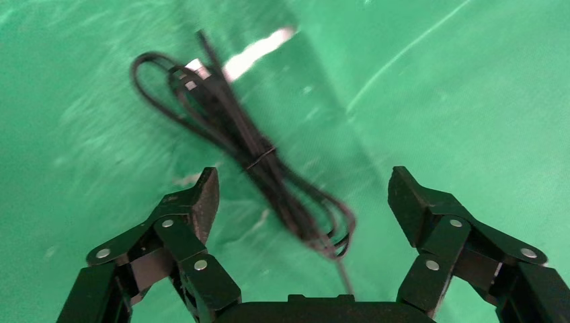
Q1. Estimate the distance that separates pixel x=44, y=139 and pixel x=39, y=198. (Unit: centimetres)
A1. approx. 2.6 cm

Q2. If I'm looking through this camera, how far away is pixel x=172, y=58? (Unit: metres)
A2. approx. 0.130 m

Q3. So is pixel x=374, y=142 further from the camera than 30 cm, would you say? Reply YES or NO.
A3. NO

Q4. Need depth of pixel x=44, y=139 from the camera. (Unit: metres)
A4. approx. 0.126 m

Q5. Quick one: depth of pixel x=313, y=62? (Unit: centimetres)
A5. approx. 13.7 cm

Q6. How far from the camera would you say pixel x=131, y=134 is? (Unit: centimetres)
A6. approx. 13.1 cm

